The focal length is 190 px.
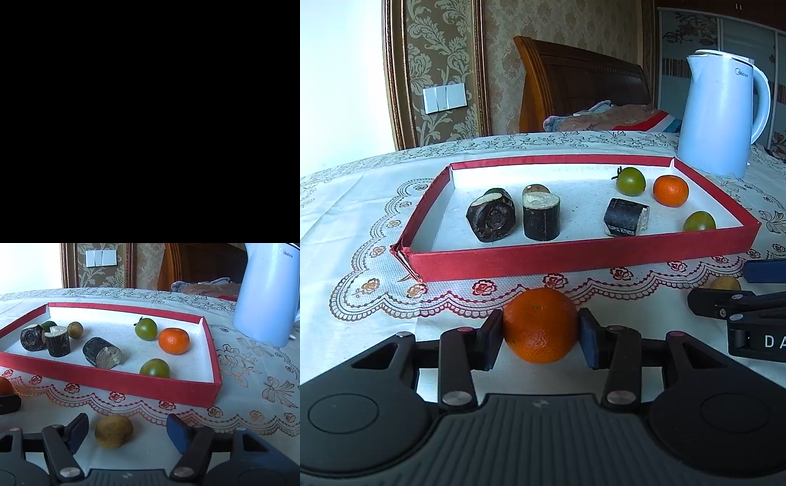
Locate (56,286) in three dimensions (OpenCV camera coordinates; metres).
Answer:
(-0.450, -0.393, 0.822)

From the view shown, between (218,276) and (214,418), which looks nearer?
(214,418)

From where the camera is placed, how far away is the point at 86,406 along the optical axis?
18.3cm

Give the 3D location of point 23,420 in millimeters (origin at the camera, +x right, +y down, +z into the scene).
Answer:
(-122, 55, 154)

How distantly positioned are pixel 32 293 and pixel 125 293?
36.0 centimetres

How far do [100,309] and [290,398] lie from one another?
35.1cm

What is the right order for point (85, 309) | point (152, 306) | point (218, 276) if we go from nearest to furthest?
point (85, 309) → point (152, 306) → point (218, 276)

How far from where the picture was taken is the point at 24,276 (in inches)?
28.35

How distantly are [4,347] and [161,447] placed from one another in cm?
28.2

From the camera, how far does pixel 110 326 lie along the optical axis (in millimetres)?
337

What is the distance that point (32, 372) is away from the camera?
209mm

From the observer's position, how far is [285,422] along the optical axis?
179 millimetres

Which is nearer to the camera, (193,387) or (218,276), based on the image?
(193,387)

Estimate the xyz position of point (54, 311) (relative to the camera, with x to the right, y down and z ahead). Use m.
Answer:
(-0.196, -0.113, 0.356)

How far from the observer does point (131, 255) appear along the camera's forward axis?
969 mm

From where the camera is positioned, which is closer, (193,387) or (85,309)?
(193,387)

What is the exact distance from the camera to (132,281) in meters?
1.062

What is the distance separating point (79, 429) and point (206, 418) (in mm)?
128

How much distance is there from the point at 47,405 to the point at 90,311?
226mm

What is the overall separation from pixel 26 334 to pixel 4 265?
2.525 feet

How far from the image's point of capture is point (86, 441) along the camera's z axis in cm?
14.9

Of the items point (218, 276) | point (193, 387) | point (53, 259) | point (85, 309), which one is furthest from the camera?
point (218, 276)

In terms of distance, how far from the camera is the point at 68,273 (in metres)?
0.801
